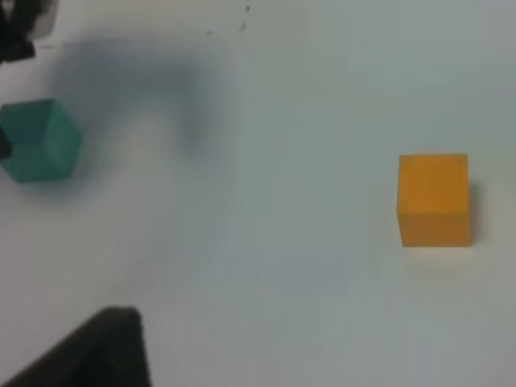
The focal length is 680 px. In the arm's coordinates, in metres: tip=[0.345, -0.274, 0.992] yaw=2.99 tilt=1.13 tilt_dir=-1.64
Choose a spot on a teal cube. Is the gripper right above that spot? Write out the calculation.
Teal cube: pixel (45, 138)
Where the gripper would land: below the picture
Gap right in the picture ≈ -0.228 m
Gap up in the picture ≈ 0.254 m
Picture right, in the arm's axes = (cos(yaw), sin(yaw)) = (cos(2.99), sin(2.99)) = (-0.989, 0.151)
Picture up, in the arm's axes = (-sin(yaw), cos(yaw)) = (-0.151, -0.989)
Move = gap right · picture right + gap up · picture up = -0.228 · (-0.989, 0.151) + 0.254 · (-0.151, -0.989) = (0.187, -0.286) m
New position = tip + move = (0.345, -0.274) + (0.187, -0.286) = (0.532, -0.560) m
Length of the move = √(0.187² + (-0.286)²) = 0.342 m
Lined up (within 0.02 m)? 0.342 ≥ 0.02, so no
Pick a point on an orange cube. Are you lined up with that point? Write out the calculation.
Orange cube: pixel (433, 181)
Where the gripper would land: below the picture
Gap right in the picture ≈ 0.020 m
Gap up in the picture ≈ 0.189 m
Picture right, in the arm's axes = (cos(yaw), sin(yaw)) = (cos(2.99), sin(2.99)) = (-0.989, 0.151)
Picture up, in the arm's axes = (-sin(yaw), cos(yaw)) = (-0.151, -0.989)
Move = gap right · picture right + gap up · picture up = 0.020 · (-0.989, 0.151) + 0.189 · (-0.151, -0.989) = (-0.048, -0.184) m
New position = tip + move = (0.345, -0.274) + (-0.048, -0.184) = (0.297, -0.458) m
Length of the move = √((-0.048)² + (-0.184)²) = 0.190 m
Lined up (within 0.02 m)? 0.190 ≥ 0.02, so no
